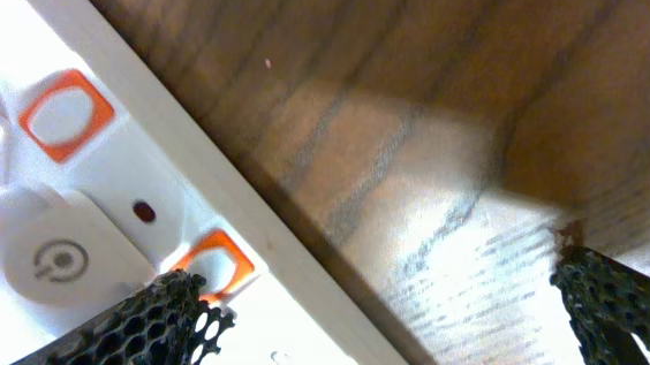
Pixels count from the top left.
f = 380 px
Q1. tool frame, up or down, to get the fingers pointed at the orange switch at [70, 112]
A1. Up.

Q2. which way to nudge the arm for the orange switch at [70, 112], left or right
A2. Left.

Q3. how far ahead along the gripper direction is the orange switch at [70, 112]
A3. Around 1.6 centimeters.

